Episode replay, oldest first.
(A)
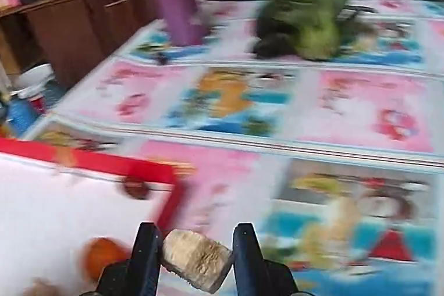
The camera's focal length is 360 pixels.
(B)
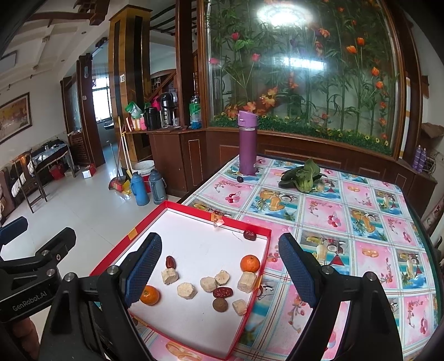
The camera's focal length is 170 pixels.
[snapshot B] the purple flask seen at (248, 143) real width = 5.8cm
